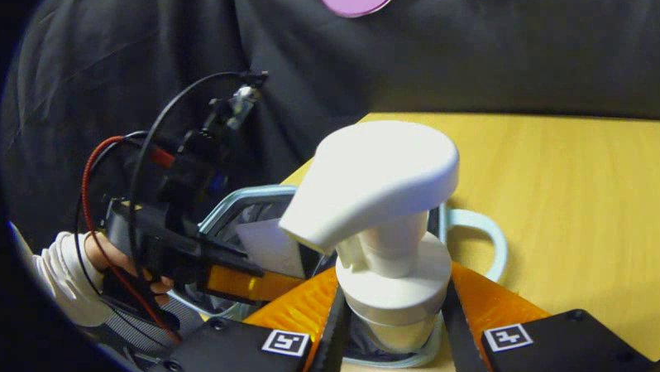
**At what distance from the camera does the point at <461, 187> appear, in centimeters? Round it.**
40

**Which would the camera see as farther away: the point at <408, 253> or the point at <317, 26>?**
point at <317, 26>

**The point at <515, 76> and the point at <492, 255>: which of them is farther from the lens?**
point at <515, 76>

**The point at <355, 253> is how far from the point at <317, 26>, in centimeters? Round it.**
73

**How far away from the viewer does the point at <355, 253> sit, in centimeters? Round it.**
10

